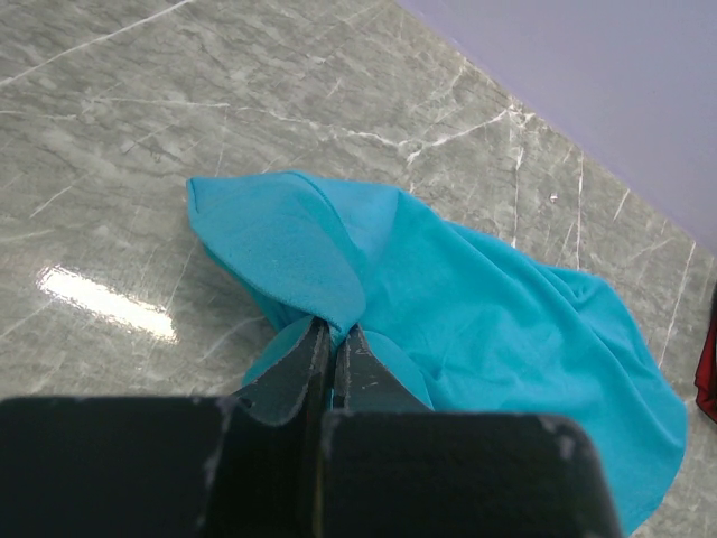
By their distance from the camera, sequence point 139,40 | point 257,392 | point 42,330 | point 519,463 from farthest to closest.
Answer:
1. point 139,40
2. point 42,330
3. point 257,392
4. point 519,463

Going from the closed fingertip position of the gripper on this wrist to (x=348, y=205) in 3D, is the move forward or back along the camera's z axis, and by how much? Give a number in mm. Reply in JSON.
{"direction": "forward", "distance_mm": 159}

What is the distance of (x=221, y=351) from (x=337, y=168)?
179mm

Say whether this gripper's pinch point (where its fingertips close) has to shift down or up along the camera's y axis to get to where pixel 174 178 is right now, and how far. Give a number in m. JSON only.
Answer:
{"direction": "up", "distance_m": 0.085}

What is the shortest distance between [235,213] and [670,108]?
0.47 meters

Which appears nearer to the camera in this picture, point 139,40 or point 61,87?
point 61,87

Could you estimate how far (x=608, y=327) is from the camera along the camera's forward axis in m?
0.46

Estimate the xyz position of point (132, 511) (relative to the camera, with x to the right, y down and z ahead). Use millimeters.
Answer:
(-15, 16, 29)

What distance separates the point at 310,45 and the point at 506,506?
1.396 ft

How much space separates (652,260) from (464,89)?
1.102 feet

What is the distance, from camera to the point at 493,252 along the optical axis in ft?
1.31

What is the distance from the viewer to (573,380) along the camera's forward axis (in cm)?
42.2

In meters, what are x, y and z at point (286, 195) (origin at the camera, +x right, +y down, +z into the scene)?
(-0.040, -0.044, 0.252)

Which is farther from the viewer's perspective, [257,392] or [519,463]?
[257,392]

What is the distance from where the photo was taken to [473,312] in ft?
1.27

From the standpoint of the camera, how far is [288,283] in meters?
0.19

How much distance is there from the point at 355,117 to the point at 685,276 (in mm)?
508

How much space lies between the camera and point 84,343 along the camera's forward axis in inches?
10.70

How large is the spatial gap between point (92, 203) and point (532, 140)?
0.45 metres

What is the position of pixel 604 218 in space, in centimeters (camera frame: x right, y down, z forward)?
(30.4, -6.6, 53.3)

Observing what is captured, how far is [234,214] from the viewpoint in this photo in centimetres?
24.6

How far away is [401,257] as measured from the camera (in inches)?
14.23

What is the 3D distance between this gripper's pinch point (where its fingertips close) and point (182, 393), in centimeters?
19.1

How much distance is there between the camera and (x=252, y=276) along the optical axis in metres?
0.20

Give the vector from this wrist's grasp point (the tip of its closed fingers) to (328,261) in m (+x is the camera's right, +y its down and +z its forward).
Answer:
(-0.008, -0.023, 0.063)

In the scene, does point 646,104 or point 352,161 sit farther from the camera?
point 646,104

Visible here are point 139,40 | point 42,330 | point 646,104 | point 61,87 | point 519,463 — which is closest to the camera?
point 519,463
